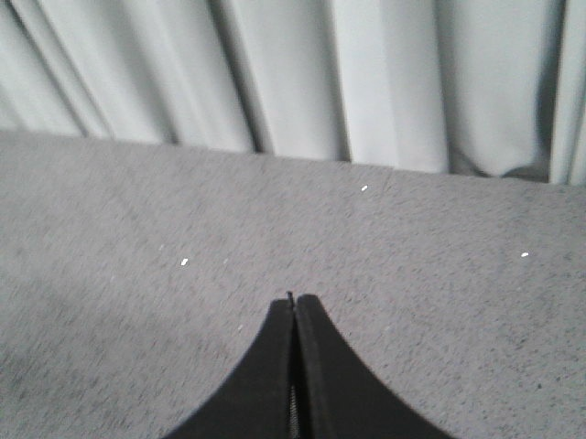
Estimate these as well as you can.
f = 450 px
> Let me know the depth of the spot at (447,287).
0.449m
> how far behind the spot at (511,305), depth-wise, is the spot at (522,187)?
0.102m
> Compute the norm of the vector from the spot at (405,103) to the spot at (447,287).
0.210m
> closer to camera: the spot at (343,389) or the spot at (405,103)?
The spot at (343,389)
> Quick check: how far is the spot at (213,52) from the spot at (516,149)?
0.398m
